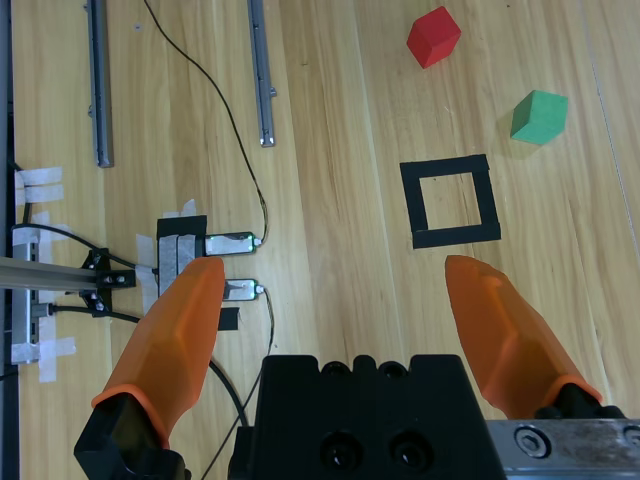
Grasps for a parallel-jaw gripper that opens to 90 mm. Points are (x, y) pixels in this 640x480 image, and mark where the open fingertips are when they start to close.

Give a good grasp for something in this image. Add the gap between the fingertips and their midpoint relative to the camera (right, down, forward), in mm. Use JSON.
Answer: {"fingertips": [[505, 102], [561, 142]], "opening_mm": 78, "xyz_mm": [249, -147, 453]}

